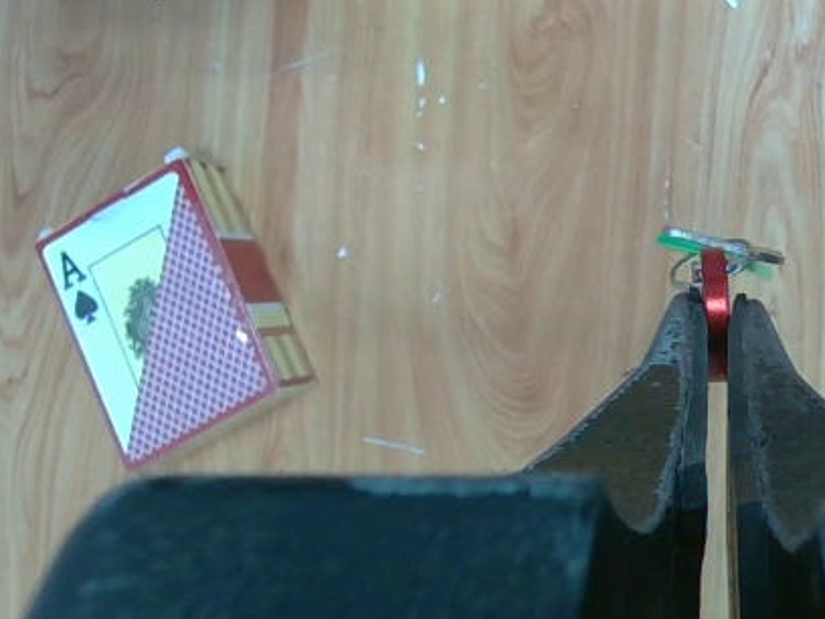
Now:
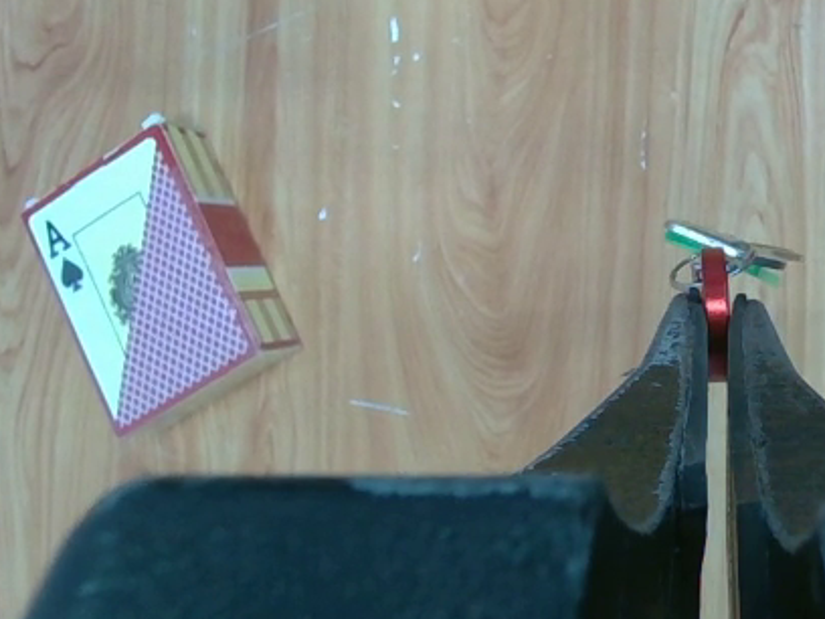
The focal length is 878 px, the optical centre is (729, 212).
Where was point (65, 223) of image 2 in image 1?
[81, 255]
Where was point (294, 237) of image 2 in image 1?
[312, 275]
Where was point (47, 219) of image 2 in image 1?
[62, 250]
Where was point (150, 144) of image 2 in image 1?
[172, 178]
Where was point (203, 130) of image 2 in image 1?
[223, 165]
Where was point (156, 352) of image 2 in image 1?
[171, 387]
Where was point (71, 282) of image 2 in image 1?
[85, 314]
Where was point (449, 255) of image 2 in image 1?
[470, 297]
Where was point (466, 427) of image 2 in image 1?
[481, 467]
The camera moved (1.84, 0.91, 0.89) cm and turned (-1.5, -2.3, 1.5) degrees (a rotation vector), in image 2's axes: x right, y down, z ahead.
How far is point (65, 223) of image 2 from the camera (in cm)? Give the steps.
Same point in image 1: (81, 255)
Lens distortion: too large to triangulate
Estimated depth ≈ 30.6 cm
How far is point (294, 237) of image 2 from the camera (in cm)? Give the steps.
Same point in image 1: (312, 275)
Lens distortion: small
Corrected for the turn = (312, 275) rotated by (1.5, 2.3, -1.5) degrees = (357, 261)
Parallax in x = 357 − 294 = 63 px
Pixels from centre = 357 − 729 = -372 px
Depth = (focal length × move right − pixels from centre × move ahead) ÷ parallax = (878 × 1.84 − (-372) × 0.89) ÷ 63 = (1615.52 − (-331.08)) ÷ 63 = 1946.6 ÷ 63 = 30.9 cm
